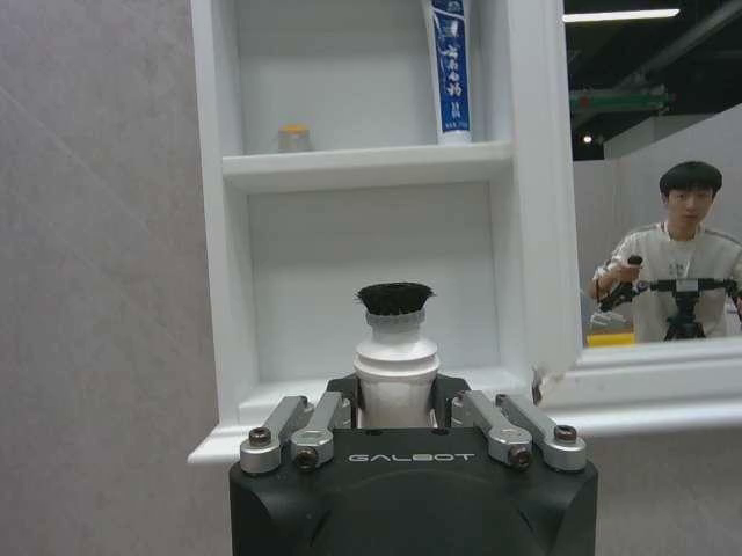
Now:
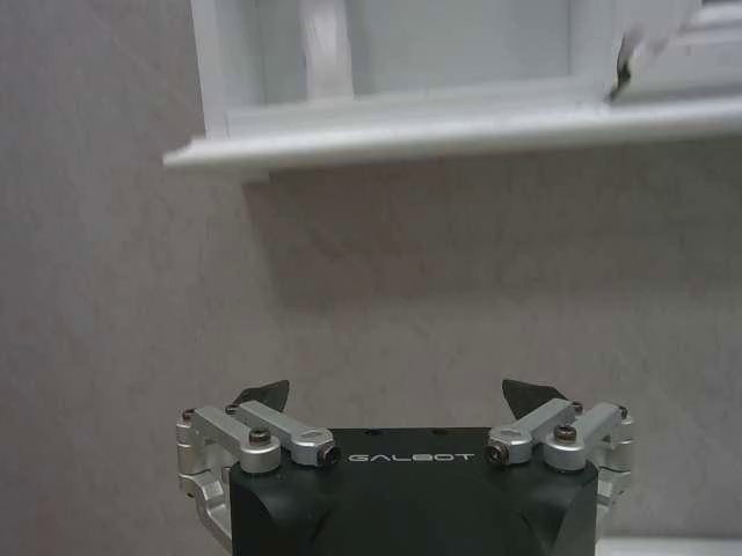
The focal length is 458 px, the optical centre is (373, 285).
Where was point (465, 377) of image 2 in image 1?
out of view
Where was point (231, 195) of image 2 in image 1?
hidden
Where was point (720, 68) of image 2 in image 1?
[598, 395]
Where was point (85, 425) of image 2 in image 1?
out of view
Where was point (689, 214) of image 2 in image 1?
[591, 445]
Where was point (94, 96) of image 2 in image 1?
[99, 340]
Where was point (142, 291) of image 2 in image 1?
[133, 511]
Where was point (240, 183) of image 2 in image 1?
hidden
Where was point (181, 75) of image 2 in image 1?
[181, 326]
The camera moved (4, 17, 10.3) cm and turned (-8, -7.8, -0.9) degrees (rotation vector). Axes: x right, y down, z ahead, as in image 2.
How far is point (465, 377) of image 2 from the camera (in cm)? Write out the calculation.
Same point in image 1: out of view, so can't triangulate
Depth ≈ 43.7 cm
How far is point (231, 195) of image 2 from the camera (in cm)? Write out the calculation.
Same point in image 1: hidden, so can't triangulate
Depth ≈ 43.9 cm
